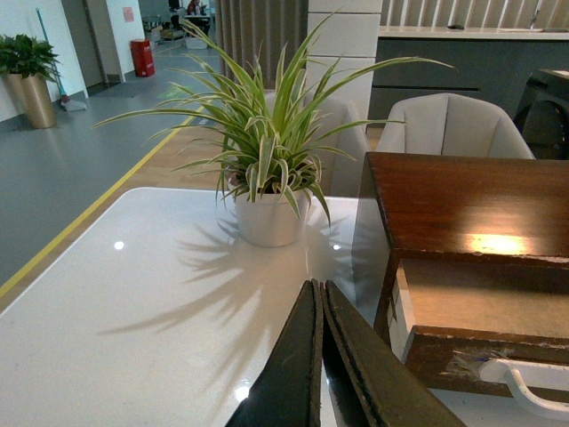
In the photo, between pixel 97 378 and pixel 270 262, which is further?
pixel 270 262

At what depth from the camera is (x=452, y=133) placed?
112.9 cm

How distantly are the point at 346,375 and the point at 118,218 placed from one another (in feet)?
2.745

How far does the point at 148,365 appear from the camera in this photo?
48.0 centimetres

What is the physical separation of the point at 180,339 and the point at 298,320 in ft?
1.600

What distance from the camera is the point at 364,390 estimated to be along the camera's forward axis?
0.203 ft

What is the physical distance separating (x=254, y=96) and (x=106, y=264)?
0.414 m

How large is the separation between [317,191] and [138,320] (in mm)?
361

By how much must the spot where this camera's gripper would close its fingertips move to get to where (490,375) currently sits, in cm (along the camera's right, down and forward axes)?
(17.0, 11.5, 20.2)

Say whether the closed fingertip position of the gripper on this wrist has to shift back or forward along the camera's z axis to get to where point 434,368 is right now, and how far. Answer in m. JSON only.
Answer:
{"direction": "forward", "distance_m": 0.214}

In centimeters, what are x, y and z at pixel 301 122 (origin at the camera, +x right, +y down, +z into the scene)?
(3.2, -17.1, 63.1)

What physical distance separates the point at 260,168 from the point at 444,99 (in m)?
0.898

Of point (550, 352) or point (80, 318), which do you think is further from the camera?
point (80, 318)

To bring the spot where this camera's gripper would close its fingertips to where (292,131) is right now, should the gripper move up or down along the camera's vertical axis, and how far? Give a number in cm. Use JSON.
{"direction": "up", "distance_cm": 17.6}

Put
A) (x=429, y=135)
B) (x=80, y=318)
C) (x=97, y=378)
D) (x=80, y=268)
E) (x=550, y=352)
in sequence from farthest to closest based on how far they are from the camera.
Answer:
(x=429, y=135), (x=80, y=268), (x=80, y=318), (x=97, y=378), (x=550, y=352)

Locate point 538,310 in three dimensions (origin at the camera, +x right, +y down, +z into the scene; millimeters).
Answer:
(287, 104, 396)

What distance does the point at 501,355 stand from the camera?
0.965 ft

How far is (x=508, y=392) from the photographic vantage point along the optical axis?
32.4cm

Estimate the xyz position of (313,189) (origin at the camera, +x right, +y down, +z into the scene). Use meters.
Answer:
(0.052, -0.051, 0.628)

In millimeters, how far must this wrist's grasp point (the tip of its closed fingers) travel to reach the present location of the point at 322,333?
23

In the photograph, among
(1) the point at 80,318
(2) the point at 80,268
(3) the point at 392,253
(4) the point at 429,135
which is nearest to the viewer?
(3) the point at 392,253

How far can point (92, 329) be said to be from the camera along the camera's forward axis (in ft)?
1.751

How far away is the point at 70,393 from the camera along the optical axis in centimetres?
44.4

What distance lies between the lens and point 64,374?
467 millimetres

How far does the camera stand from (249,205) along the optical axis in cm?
64.8

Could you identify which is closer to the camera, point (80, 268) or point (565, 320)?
point (565, 320)

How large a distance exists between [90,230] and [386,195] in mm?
636
